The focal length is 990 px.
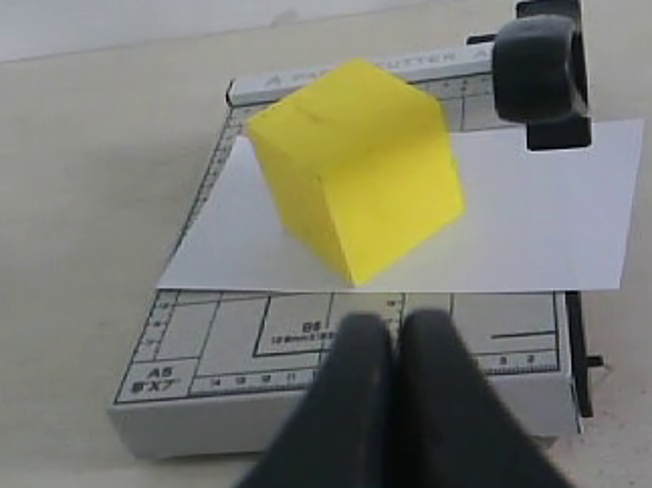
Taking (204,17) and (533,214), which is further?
(204,17)

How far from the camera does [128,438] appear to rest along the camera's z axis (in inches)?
16.46

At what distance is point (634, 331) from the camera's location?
41.1 centimetres

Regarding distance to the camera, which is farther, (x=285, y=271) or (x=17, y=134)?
(x=17, y=134)

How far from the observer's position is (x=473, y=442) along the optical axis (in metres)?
0.088

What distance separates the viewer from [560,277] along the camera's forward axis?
0.391m

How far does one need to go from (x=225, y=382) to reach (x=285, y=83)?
0.209 metres

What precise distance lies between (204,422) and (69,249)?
197mm

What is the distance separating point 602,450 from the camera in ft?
1.231

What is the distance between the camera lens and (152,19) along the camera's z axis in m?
0.721

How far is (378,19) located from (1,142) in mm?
266

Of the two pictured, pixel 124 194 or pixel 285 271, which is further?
pixel 124 194

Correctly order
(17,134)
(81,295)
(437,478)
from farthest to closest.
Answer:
(17,134), (81,295), (437,478)

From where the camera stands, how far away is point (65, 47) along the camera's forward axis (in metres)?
0.752

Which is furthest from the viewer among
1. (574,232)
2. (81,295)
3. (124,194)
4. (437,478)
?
(124,194)

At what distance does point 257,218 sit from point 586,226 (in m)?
0.154

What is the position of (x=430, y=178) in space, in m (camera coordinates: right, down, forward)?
(0.044, -0.027, 0.413)

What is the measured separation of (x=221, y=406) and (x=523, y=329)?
4.67 inches

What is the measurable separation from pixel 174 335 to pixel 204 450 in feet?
0.157

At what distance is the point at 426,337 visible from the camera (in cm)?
10.9

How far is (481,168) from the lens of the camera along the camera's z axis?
45.7cm

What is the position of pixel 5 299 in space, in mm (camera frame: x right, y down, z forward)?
(-166, 27, 543)

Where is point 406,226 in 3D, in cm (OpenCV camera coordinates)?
(3.4, -0.7, 41.8)
